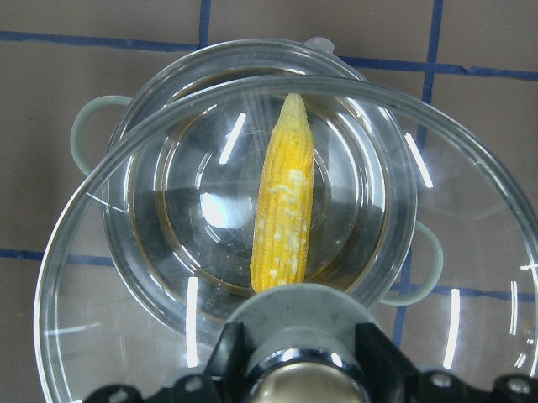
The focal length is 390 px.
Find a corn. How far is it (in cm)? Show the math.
Pixel: (284, 199)
Edges: (260, 191), (312, 196)
Span in the image = √((312 - 260)² + (196 - 191)²) = 52 px
Physical span ≈ 4.6 cm
Depth = focal length × physical span / span in the image = 390 × 4.6 / 52 = 34.5 cm
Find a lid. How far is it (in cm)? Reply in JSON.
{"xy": [477, 318], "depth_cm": 43.9}
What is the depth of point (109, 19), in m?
0.41
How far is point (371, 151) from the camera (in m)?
0.33
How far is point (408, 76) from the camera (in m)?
0.41
